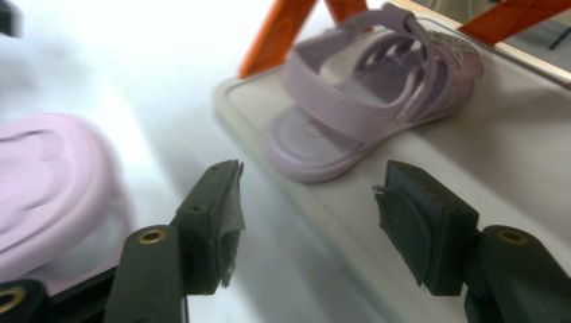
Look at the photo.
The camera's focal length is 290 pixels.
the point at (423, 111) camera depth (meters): 0.185
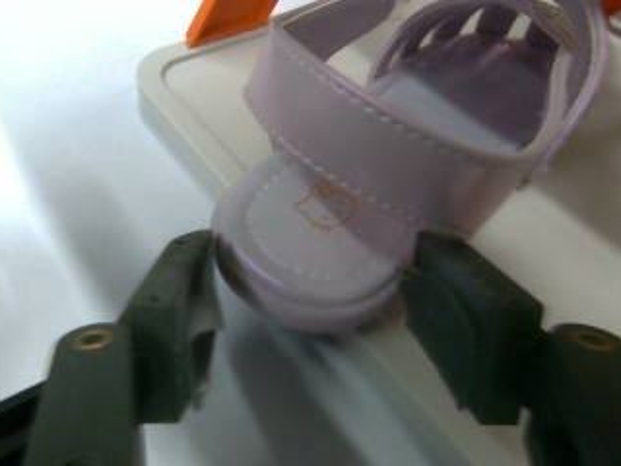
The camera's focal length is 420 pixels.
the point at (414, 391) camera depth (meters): 0.109
